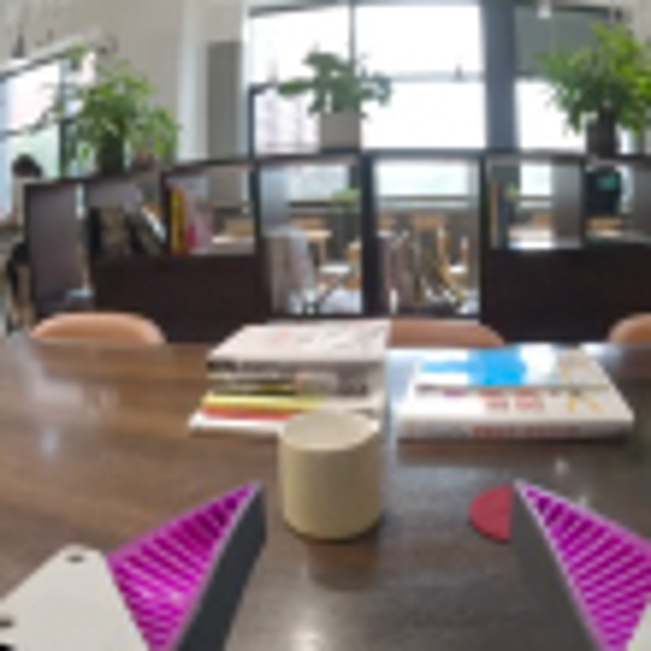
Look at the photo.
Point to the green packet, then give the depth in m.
I'd need a view that shows the green packet, and this one doesn't.
Compare the depth of point column 452, row 429 and the white cup. Which is farther?
point column 452, row 429
From where this photo was taken, how far away is point column 423, row 20?
about 5.59 metres
Tell me the distance between the camera and point column 494, row 310.
about 1.68 metres
